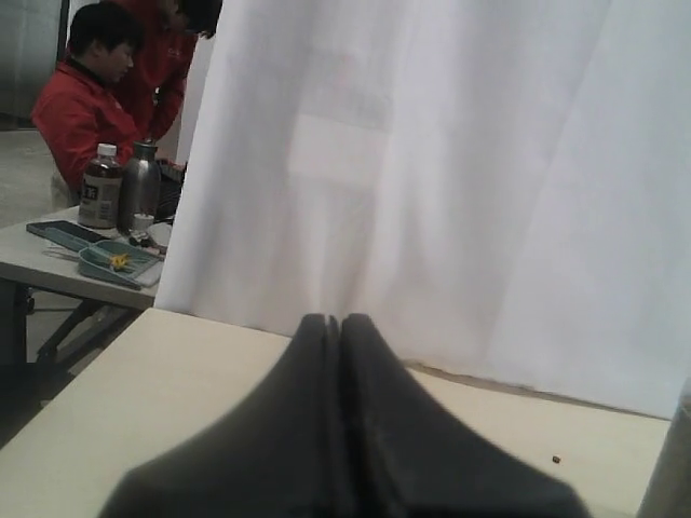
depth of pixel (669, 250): 66.7 cm
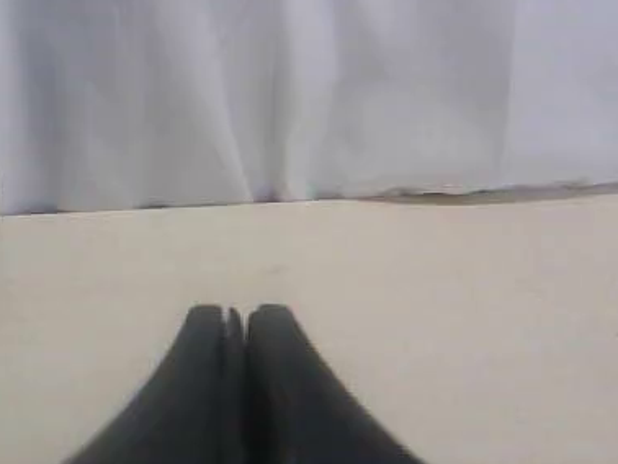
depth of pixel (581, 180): 71.3 cm
